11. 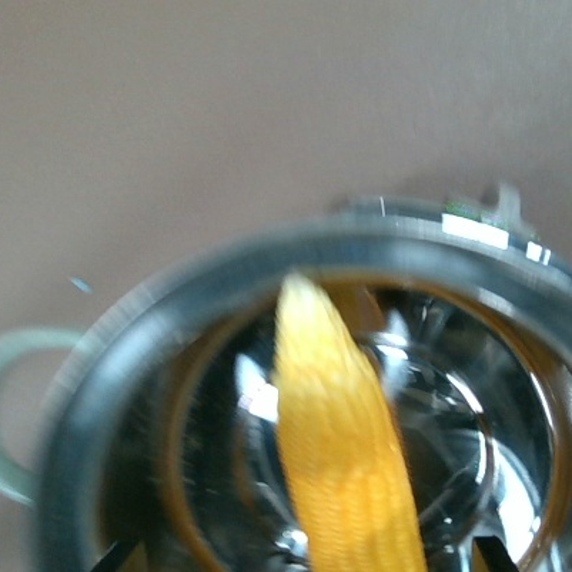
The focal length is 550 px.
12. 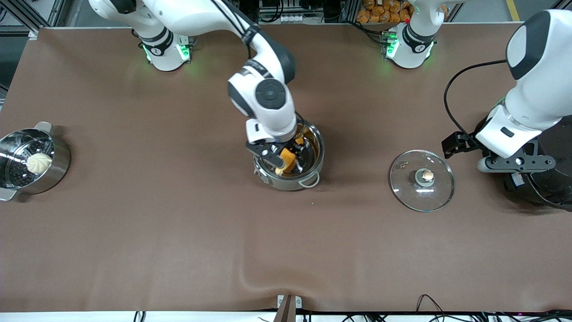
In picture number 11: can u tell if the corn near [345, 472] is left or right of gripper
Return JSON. {"result": "right"}
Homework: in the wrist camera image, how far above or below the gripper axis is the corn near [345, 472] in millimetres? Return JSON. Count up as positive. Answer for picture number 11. {"up_mm": 10}
